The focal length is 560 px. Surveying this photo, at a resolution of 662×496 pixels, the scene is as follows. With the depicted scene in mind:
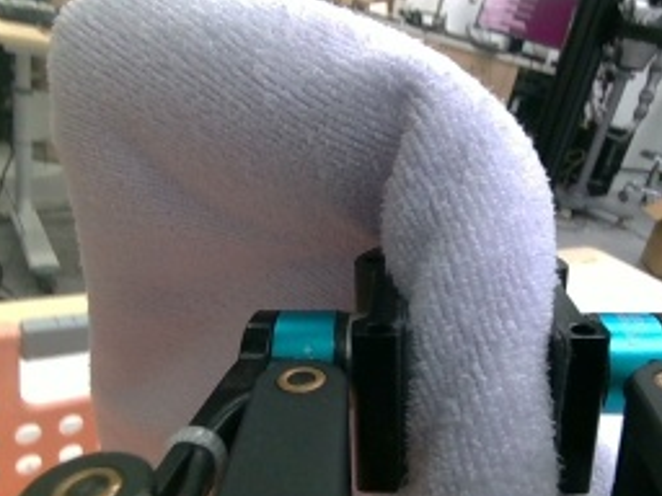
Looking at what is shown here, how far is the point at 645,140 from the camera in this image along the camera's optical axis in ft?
13.87

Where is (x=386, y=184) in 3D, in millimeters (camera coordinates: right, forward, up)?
(9, 87, 10)

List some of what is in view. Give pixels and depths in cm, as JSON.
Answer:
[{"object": "towel", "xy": [280, 174], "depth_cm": 9.3}]

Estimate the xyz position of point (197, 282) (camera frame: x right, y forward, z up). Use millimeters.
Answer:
(-26, 117, -7)

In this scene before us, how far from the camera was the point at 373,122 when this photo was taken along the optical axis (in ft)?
0.28

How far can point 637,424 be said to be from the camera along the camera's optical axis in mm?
65

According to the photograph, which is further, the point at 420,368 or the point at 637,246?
the point at 637,246

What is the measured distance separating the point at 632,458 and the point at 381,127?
0.192ft

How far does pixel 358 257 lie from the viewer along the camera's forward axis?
0.300ft

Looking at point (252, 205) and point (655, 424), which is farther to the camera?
point (252, 205)

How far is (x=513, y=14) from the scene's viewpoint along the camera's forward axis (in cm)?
354.2

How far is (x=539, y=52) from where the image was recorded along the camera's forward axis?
11.633 feet

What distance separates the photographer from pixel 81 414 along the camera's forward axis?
0.817 feet

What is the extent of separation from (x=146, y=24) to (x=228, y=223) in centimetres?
3.4

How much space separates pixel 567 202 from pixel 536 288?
386.4cm

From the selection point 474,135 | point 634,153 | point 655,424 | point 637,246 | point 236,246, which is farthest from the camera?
point 634,153

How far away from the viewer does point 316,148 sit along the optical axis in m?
0.09

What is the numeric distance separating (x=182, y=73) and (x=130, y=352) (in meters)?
0.06
